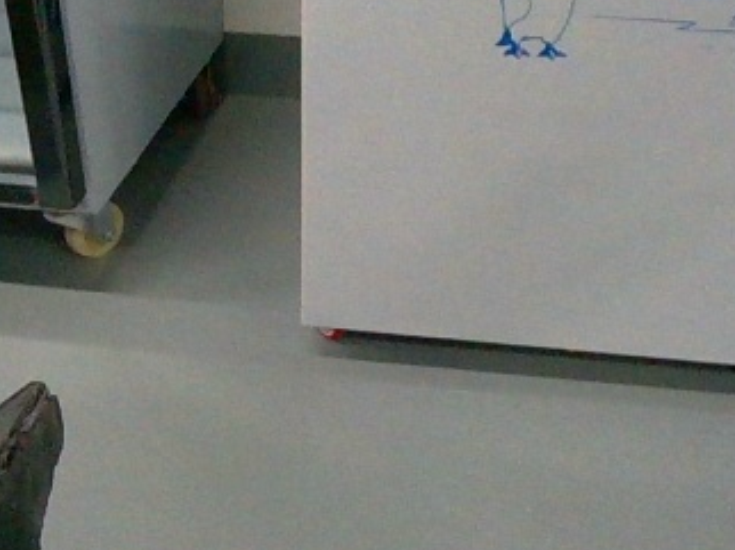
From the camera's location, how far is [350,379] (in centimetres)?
86.1

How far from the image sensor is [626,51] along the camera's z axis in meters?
0.67

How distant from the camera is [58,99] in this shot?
2.598 feet

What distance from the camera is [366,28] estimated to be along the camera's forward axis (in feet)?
2.22

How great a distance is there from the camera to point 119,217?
1001 millimetres

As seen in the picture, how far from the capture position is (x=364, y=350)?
2.933 ft

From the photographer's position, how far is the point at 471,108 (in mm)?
710
